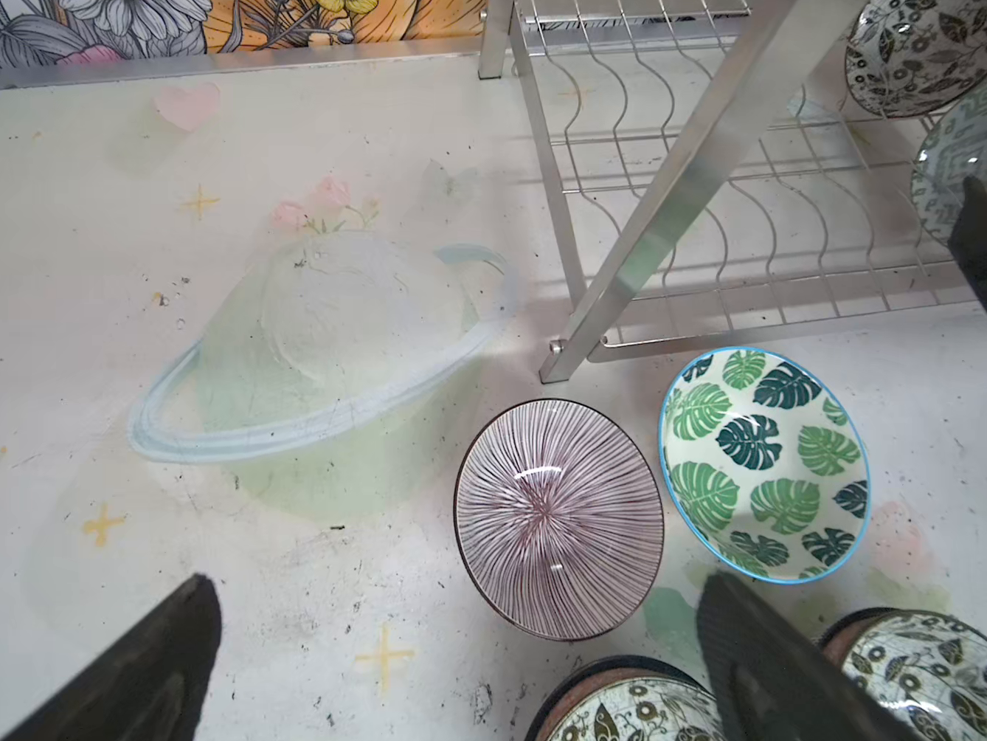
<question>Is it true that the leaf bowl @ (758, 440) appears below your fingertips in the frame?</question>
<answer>No.</answer>
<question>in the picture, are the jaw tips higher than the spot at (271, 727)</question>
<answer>Yes.</answer>
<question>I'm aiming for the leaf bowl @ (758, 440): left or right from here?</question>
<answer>It's right for the leaf bowl @ (758, 440).</answer>
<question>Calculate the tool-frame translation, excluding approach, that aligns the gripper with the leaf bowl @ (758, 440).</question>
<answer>It's 20.0 cm to the right and 12.5 cm down in the gripper's frame.</answer>
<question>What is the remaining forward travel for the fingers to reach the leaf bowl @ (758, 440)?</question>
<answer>About 19.9 cm, forward only.</answer>
